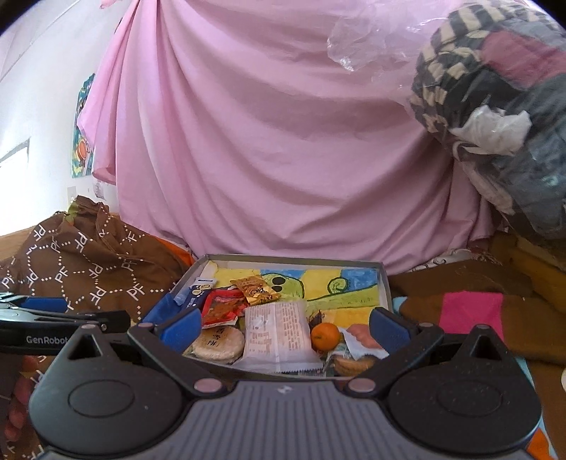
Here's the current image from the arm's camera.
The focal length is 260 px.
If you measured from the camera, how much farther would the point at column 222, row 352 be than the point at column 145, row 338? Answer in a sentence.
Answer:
The range offset of the point at column 222, row 352 beyond the point at column 145, row 338 is 23.1 centimeters.
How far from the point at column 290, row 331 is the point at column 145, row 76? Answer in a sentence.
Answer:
Measured in 3D, the distance from the point at column 145, row 76 to the point at column 290, row 331 is 64.4 centimeters.
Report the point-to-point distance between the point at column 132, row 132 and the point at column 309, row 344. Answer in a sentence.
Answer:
Measured point to point, the point at column 132, row 132 and the point at column 309, row 344 are 60.1 centimeters apart.
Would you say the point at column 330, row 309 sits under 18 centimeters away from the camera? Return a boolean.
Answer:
false
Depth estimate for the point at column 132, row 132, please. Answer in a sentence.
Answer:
From where the picture was taken, the point at column 132, row 132 is about 51.4 centimeters away.
